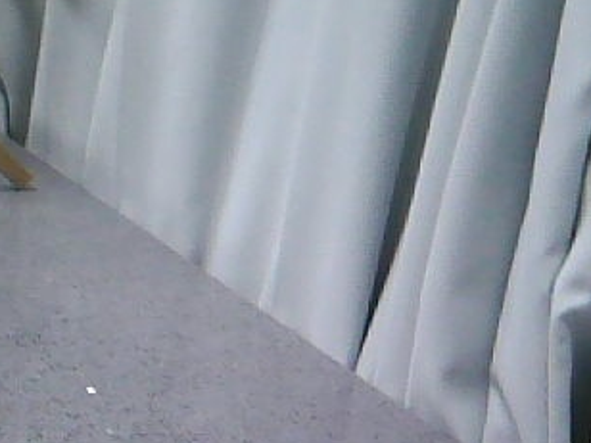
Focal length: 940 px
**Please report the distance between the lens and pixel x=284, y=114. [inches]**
29.6 in.

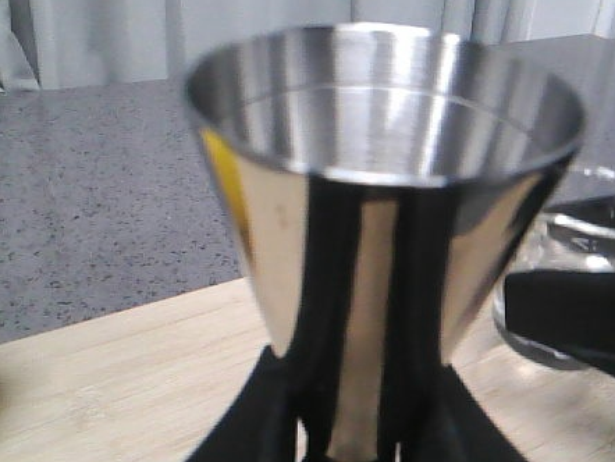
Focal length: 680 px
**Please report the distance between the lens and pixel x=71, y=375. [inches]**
10.3 in.

